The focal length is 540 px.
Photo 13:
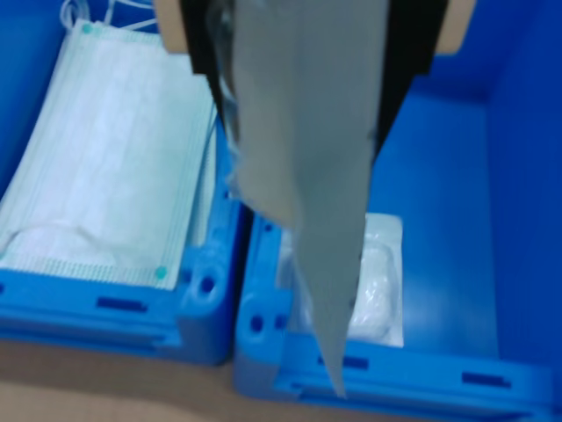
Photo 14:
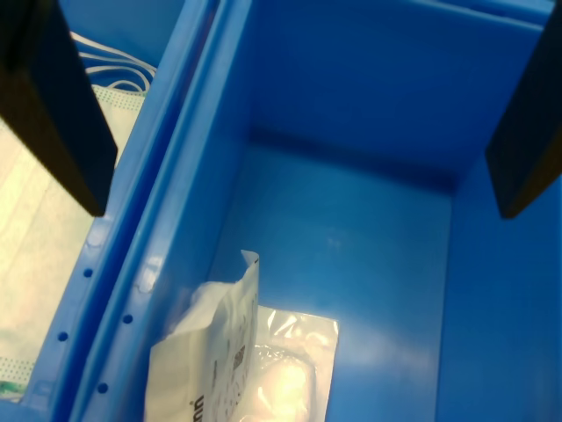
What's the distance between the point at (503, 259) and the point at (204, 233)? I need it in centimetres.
14.0
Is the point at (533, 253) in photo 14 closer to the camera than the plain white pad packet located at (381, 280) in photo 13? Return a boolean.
true
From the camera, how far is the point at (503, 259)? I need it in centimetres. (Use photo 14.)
25.5
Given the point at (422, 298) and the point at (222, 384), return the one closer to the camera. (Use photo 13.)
point at (222, 384)
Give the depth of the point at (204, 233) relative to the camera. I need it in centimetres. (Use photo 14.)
25.6
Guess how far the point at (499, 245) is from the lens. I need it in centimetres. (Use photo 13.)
33.3
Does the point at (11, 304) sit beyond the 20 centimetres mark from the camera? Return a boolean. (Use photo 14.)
true
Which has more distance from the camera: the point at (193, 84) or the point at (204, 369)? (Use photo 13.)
point at (193, 84)
